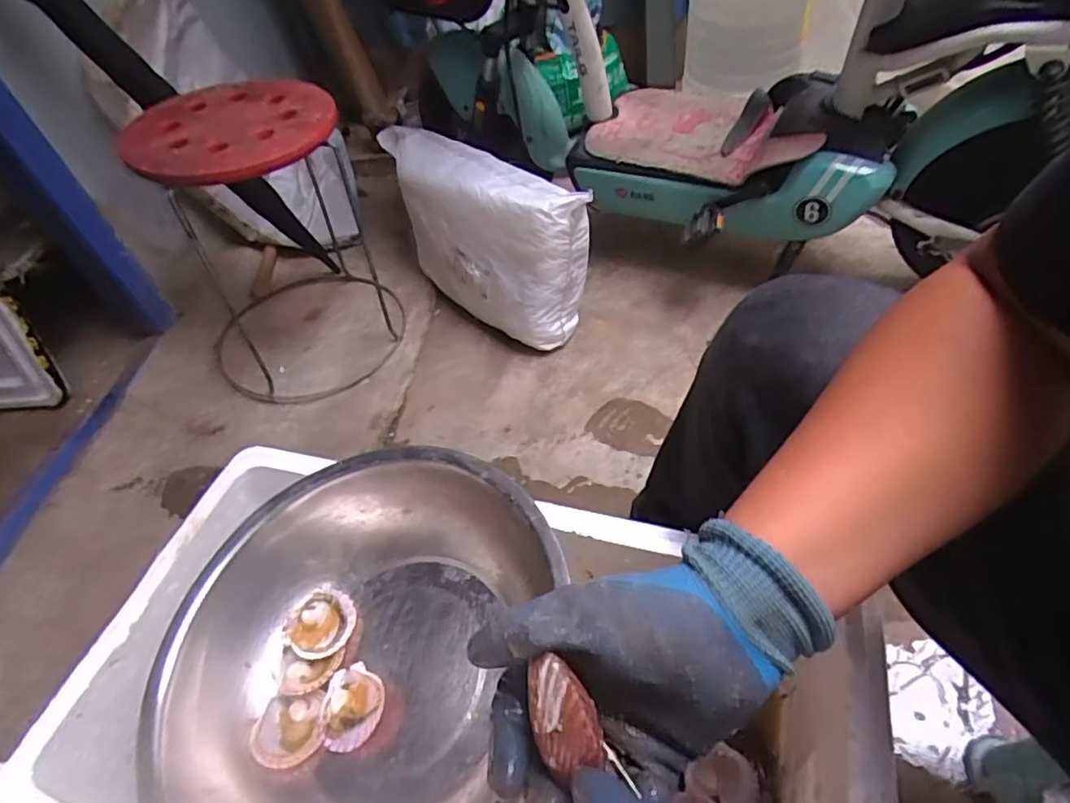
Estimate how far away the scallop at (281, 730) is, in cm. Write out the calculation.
Opposite edges: (283, 696), (283, 770)
Real span ≈ 6.9 cm
Span in the image = 770 - 696 = 74 px
Focal length ≈ 620 px
Distance = focal length × real span / span in the image = 620 × 6.9 / 74 = 57.8 cm
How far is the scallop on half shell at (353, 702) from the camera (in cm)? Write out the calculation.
Opposite edges: (362, 662), (339, 753)
Real span ≈ 8.7 cm
Span in the image = √((362 - 339)² + (753 - 662)²) = 94 px
Distance = focal length × real span / span in the image = 620 × 8.7 / 94 = 57.4 cm
